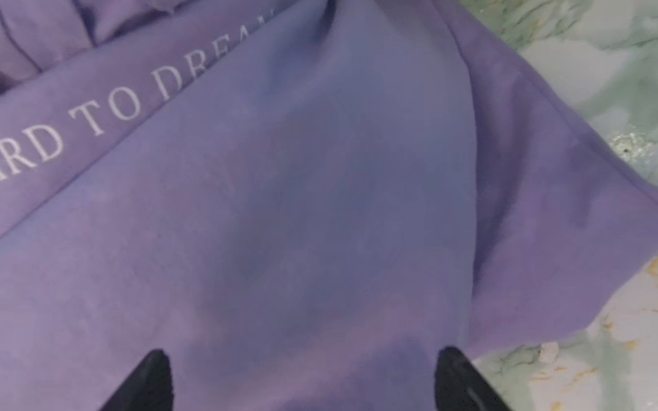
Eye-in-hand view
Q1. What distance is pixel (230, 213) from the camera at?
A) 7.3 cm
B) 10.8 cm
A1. B)

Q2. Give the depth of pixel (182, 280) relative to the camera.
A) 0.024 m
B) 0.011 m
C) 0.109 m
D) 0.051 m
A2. C)

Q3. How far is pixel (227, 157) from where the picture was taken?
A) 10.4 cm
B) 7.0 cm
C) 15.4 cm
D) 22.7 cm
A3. A)

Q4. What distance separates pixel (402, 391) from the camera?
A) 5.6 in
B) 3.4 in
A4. A)

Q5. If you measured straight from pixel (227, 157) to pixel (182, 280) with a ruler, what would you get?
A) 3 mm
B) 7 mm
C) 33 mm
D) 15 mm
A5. C)

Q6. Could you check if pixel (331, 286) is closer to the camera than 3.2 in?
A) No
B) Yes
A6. A)

